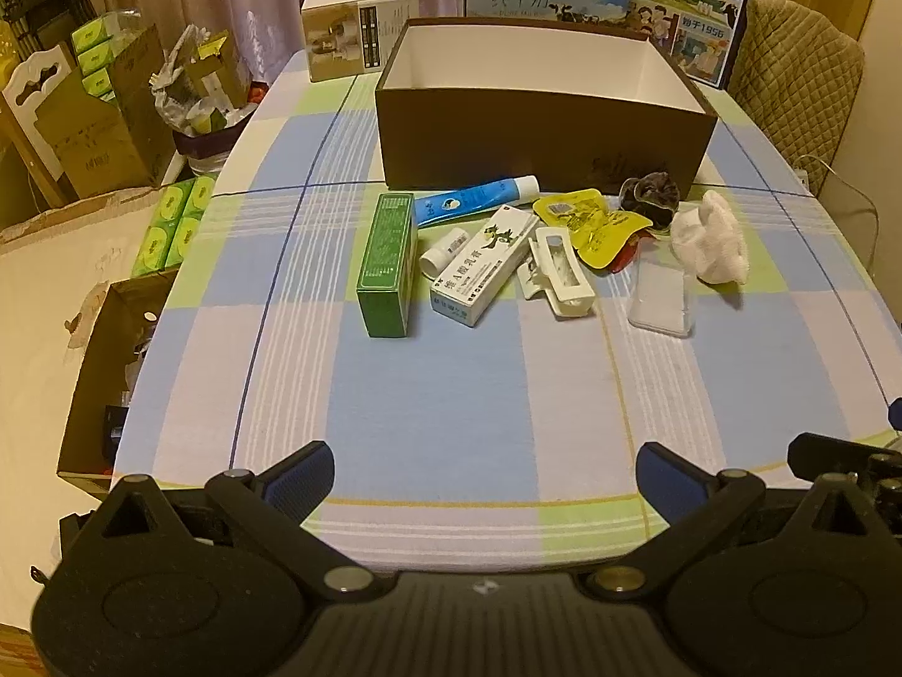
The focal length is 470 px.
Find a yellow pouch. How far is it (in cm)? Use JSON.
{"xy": [599, 231], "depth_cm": 42.5}
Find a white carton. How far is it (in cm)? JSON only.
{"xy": [468, 284], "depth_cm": 36.8}
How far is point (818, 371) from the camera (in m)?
0.359
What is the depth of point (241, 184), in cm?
48.9
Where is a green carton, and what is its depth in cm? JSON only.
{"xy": [389, 256], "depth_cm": 34.3}
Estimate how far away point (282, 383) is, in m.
0.339
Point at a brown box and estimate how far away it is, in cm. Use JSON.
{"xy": [571, 104], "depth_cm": 39.8}
